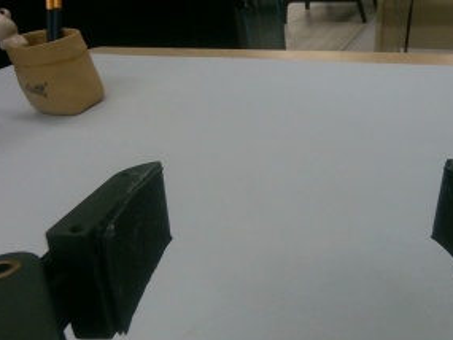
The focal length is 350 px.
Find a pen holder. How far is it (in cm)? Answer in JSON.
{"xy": [56, 75], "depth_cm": 35.9}
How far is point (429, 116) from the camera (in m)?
0.296
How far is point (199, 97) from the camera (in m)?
0.386
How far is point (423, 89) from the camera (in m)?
0.337
